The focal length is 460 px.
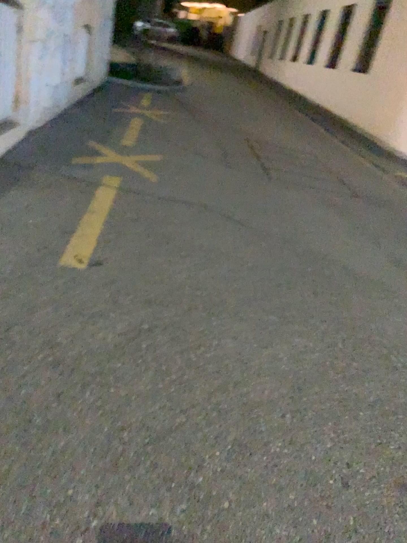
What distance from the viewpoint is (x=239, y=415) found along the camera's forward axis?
187 centimetres

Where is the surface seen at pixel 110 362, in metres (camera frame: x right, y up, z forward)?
(-0.40, -0.42, 1.98)

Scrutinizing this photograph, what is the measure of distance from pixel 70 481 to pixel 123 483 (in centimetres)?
17

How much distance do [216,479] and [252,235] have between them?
2.37 meters

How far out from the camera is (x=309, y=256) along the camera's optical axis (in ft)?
11.8

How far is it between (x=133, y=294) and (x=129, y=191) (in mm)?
1680

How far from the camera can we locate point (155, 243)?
3127 millimetres

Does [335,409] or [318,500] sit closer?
[318,500]

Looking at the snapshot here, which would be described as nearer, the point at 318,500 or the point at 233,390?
the point at 318,500

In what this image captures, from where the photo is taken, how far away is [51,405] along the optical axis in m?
1.69

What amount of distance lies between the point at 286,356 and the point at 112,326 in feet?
2.91

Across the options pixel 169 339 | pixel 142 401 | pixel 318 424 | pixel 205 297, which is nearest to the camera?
pixel 142 401

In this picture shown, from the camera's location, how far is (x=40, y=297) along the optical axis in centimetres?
228

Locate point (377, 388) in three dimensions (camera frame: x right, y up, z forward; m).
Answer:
(0.86, -0.61, 2.25)

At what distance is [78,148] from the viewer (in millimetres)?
4652

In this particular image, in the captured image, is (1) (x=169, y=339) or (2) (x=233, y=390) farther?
(1) (x=169, y=339)

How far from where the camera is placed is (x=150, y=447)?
163 cm

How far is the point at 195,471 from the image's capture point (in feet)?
5.20

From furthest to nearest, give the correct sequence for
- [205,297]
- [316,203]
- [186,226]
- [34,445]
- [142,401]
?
[316,203] → [186,226] → [205,297] → [142,401] → [34,445]

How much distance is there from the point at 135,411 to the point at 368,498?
36.2 inches

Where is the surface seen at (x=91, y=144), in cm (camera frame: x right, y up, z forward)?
(-120, 130, 489)

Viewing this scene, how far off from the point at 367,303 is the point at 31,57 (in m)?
3.55

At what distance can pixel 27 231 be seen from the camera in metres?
2.84
